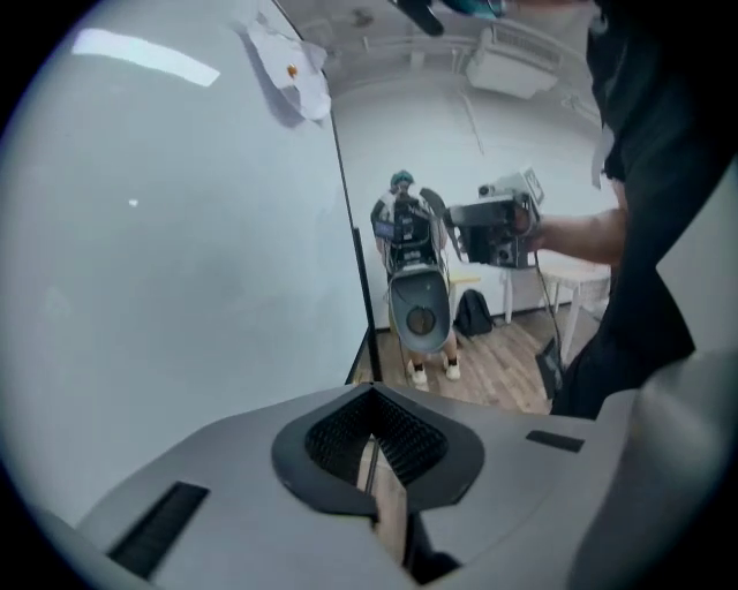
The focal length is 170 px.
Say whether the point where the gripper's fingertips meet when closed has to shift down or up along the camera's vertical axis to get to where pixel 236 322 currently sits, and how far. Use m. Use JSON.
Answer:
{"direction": "up", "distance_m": 0.032}

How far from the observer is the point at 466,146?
1.414 m

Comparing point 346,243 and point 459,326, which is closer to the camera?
point 346,243

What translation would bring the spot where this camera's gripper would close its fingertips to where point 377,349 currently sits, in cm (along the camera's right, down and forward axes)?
(2.1, 14.3, 52.8)

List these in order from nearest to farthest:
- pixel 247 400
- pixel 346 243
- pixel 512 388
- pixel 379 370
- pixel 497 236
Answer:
pixel 247 400 → pixel 497 236 → pixel 346 243 → pixel 379 370 → pixel 512 388

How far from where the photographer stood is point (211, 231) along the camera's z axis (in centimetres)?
10.7

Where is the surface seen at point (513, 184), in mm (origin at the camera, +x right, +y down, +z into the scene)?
(210, -165, 185)

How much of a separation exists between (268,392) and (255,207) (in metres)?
0.194

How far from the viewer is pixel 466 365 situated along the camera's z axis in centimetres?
120.8

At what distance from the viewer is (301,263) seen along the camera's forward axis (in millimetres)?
239

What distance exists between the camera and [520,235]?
20.3 centimetres

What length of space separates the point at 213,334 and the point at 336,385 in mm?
247

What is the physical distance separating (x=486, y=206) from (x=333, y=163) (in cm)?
39.9

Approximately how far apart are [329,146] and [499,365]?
160.0cm

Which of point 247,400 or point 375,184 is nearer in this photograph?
point 247,400

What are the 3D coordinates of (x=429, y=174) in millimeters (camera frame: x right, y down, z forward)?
(631, -1304, 1570)

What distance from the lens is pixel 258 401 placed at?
13.8cm

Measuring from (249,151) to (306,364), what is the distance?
0.898 ft

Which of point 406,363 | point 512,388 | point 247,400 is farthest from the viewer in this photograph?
point 406,363

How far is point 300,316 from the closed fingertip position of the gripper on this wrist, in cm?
15.8

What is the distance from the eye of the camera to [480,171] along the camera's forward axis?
146.8 centimetres

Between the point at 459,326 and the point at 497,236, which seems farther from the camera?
the point at 459,326

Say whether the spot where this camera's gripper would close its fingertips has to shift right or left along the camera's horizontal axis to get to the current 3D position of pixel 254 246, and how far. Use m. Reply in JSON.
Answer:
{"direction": "left", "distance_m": 0.125}

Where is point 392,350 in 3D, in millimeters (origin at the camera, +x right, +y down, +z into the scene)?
(231, 543, 1714)

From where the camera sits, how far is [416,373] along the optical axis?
1.220 m

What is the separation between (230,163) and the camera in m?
0.114

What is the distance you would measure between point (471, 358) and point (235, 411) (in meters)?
1.532
